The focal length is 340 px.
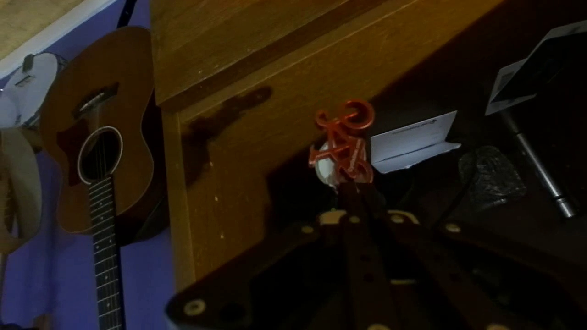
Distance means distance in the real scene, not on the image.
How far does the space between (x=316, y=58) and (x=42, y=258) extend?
39.00 inches

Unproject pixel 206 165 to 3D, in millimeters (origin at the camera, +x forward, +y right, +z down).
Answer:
(275, -72, -1)

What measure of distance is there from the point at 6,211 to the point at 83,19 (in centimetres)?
63.2

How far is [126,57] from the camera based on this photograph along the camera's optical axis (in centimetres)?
73.2

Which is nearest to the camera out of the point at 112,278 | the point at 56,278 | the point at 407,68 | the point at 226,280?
the point at 226,280

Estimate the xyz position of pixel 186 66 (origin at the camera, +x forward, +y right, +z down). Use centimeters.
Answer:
(25.4, -8.2, -7.6)

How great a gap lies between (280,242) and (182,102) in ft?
0.603

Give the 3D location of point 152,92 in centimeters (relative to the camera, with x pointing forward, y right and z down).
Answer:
(66.8, -28.4, -14.7)

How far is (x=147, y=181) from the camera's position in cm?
59.8

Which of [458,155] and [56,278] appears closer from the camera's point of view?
[458,155]

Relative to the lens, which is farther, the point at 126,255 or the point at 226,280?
the point at 126,255

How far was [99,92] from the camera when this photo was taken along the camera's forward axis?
2.406 feet

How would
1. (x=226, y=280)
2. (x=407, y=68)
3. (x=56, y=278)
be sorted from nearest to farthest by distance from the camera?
(x=226, y=280) < (x=407, y=68) < (x=56, y=278)

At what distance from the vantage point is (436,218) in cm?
46.4

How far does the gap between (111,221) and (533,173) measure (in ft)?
2.193

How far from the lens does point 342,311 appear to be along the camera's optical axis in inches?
3.30

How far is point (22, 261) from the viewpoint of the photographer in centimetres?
91.4

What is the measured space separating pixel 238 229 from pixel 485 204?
1.130 feet

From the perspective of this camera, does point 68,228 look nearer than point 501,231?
No

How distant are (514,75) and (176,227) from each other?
1.061ft

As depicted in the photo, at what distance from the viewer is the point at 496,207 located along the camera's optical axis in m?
0.446

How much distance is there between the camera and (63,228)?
65.9 cm

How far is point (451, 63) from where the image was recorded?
28.0cm
